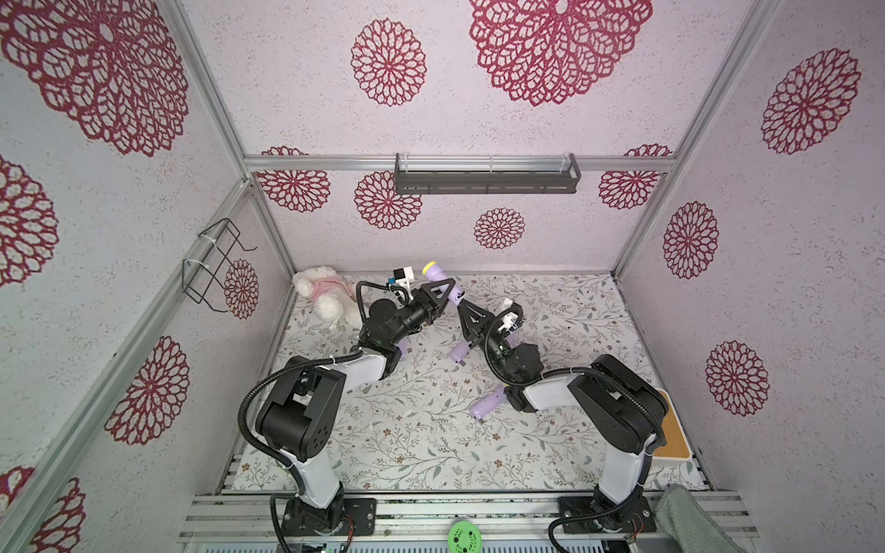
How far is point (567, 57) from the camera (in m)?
0.771
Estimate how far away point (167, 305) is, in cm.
65.7
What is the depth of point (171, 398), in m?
0.717
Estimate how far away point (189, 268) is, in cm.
72.8
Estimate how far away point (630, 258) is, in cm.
119.6
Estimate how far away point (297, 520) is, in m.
0.749
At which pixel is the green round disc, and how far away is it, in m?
(464, 536), 0.692 m
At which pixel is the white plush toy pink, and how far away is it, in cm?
(336, 299), 93.3 cm
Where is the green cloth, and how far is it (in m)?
(693, 531), 0.713 m
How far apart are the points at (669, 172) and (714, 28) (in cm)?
31.8
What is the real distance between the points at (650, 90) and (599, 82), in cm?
13.1
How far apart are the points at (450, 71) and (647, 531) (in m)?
1.106
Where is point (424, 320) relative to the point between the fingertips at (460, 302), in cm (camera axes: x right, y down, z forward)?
-8.4, 4.1, -3.2
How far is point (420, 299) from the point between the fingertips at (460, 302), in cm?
10.7
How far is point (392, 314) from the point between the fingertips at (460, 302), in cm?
19.0
